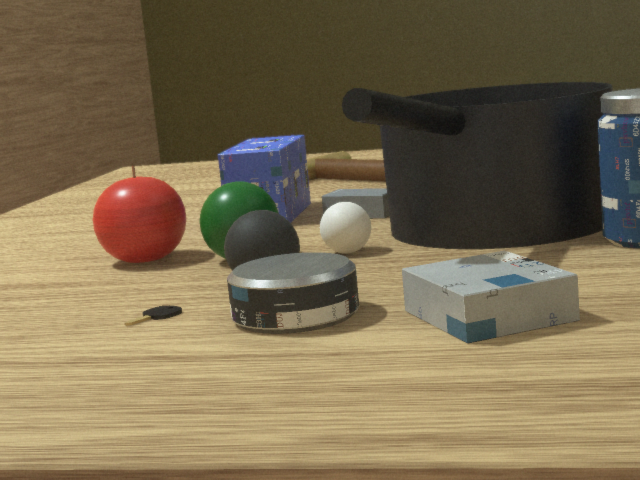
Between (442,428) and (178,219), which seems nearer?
(442,428)

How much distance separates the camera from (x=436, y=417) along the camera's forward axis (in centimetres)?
51.8

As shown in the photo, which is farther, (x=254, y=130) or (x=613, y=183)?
(x=254, y=130)

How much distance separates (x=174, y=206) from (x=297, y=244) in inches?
6.41

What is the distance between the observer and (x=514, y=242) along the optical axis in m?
0.86

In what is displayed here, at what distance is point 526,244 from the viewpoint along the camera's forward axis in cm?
86.4

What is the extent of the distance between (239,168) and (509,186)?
297mm

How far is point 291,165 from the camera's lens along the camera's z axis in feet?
3.55

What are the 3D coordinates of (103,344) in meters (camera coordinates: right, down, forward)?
(-0.139, 0.067, 0.699)

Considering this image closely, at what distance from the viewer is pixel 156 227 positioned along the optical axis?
0.91 meters

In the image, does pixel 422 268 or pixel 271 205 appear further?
pixel 271 205

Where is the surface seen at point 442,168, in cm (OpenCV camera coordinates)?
(9.8, -5.7, 86.8)

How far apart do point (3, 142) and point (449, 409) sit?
3.31m

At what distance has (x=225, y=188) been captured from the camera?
35.04 inches

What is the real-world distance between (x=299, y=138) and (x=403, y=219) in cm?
24.7

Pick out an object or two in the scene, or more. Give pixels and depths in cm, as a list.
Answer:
- ball (345, 227): 87.8 cm
- key (157, 314): 75.0 cm

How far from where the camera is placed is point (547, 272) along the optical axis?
0.65 metres

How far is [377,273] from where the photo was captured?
82.1 cm
